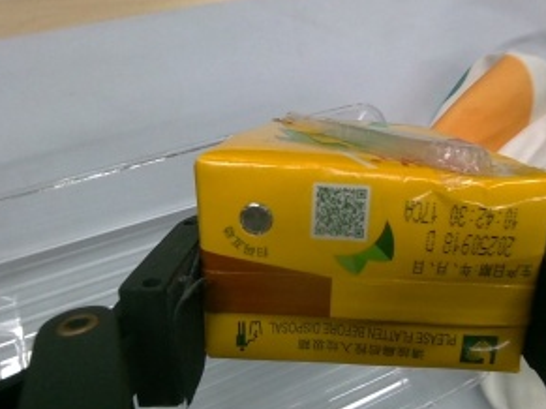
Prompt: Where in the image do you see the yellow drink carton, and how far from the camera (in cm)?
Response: (370,248), 7.4 centimeters

